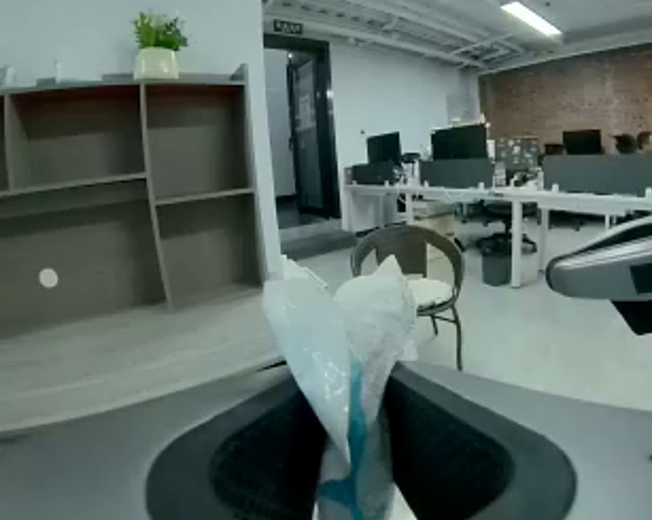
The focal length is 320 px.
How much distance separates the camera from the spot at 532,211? Estimated at 349.0 cm.
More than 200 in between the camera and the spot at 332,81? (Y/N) N.
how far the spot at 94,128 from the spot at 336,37 Approximately 399.7 cm.
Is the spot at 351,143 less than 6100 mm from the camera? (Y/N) Y.
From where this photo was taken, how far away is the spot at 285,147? Roughly 452.4 cm.
